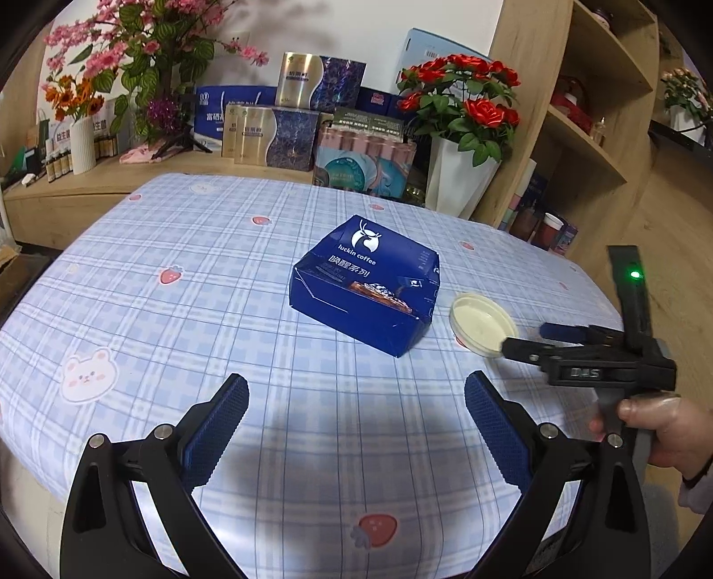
Q1. From the camera's viewpoint, is the counter located at 187,321 closer in than the blue coffee box located at 368,285?
A1. yes

Q2. what's the real distance the point at 557,326 to the counter located at 187,321
In centimeters, please. Number only.
A2. 38

Q3. Determine whether the point at 557,326 or the point at 352,374 is closer to the camera.
A3. point at 352,374

